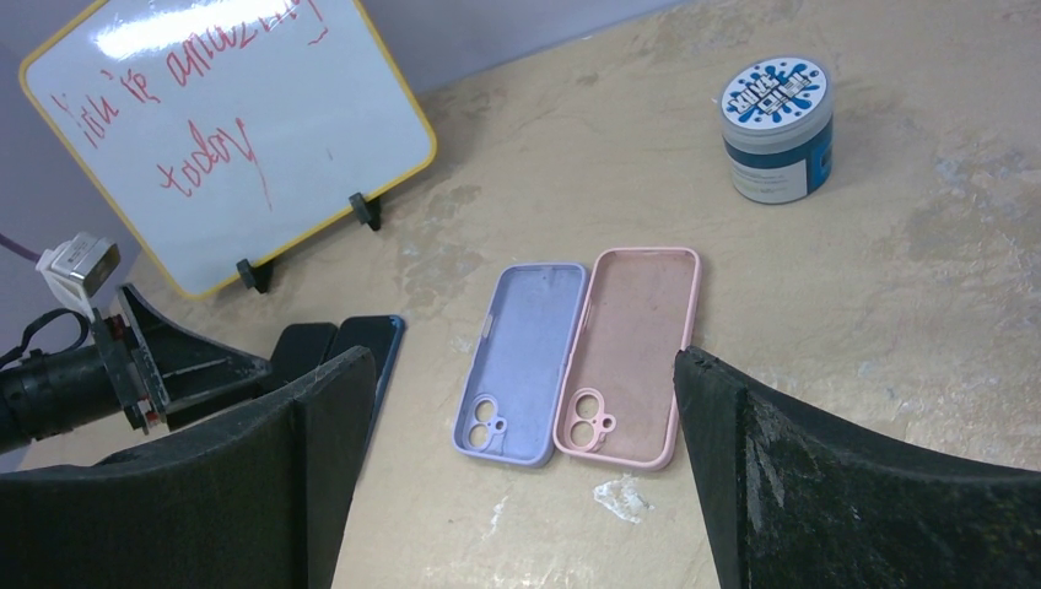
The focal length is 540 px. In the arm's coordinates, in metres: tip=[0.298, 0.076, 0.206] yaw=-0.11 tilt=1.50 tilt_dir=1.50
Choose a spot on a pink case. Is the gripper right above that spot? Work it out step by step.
Pink case: pixel (616, 405)
Spot straight below the gripper: (685, 507)
Offset right in the image ≈ -0.033 m
Offset up in the image ≈ 0.065 m
Image right, in the arm's axes = (cos(yaw), sin(yaw)) = (cos(-0.11), sin(-0.11)) = (0.994, -0.110)
Image up, in the arm's axes = (-sin(yaw), cos(yaw)) = (0.110, 0.994)
Move = offset right * image right + offset up * image up = -0.033 * (0.994, -0.110) + 0.065 * (0.110, 0.994) = (-0.026, 0.068) m
New position = tip + move = (0.298, 0.076) + (-0.026, 0.068) = (0.272, 0.144) m
Distance to move = sqrt((-0.026)^2 + 0.068^2) = 0.073 m
Lined up (within 0.02 m)? 0.073 >= 0.02, so no
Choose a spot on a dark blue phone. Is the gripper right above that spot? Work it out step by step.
Dark blue phone: pixel (373, 331)
Spot straight below the gripper: (685, 507)
Offset right in the image ≈ -0.239 m
Offset up in the image ≈ 0.167 m
Image right, in the arm's axes = (cos(yaw), sin(yaw)) = (cos(-0.11), sin(-0.11)) = (0.994, -0.110)
Image up, in the arm's axes = (-sin(yaw), cos(yaw)) = (0.110, 0.994)
Move = offset right * image right + offset up * image up = -0.239 * (0.994, -0.110) + 0.167 * (0.110, 0.994) = (-0.219, 0.192) m
New position = tip + move = (0.298, 0.076) + (-0.219, 0.192) = (0.079, 0.268) m
Distance to move = sqrt((-0.219)^2 + 0.192^2) = 0.291 m
Lined up (within 0.02 m)? 0.291 >= 0.02, so no
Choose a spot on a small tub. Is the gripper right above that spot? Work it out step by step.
Small tub: pixel (775, 103)
Spot straight below the gripper: (685, 507)
Offset right in the image ≈ 0.103 m
Offset up in the image ≈ 0.203 m
Image right, in the arm's axes = (cos(yaw), sin(yaw)) = (cos(-0.11), sin(-0.11)) = (0.994, -0.110)
Image up, in the arm's axes = (-sin(yaw), cos(yaw)) = (0.110, 0.994)
Move = offset right * image right + offset up * image up = 0.103 * (0.994, -0.110) + 0.203 * (0.110, 0.994) = (0.125, 0.190) m
New position = tip + move = (0.298, 0.076) + (0.125, 0.190) = (0.423, 0.266) m
Distance to move = sqrt(0.125^2 + 0.190^2) = 0.227 m
Lined up (within 0.02 m)? 0.227 >= 0.02, so no
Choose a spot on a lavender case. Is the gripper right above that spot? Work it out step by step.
Lavender case: pixel (507, 408)
Spot straight below the gripper: (685, 507)
Offset right in the image ≈ -0.110 m
Offset up in the image ≈ 0.076 m
Image right, in the arm's axes = (cos(yaw), sin(yaw)) = (cos(-0.11), sin(-0.11)) = (0.994, -0.110)
Image up, in the arm's axes = (-sin(yaw), cos(yaw)) = (0.110, 0.994)
Move = offset right * image right + offset up * image up = -0.110 * (0.994, -0.110) + 0.076 * (0.110, 0.994) = (-0.101, 0.088) m
New position = tip + move = (0.298, 0.076) + (-0.101, 0.088) = (0.197, 0.164) m
Distance to move = sqrt((-0.101)^2 + 0.088^2) = 0.134 m
Lined up (within 0.02 m)? 0.134 >= 0.02, so no
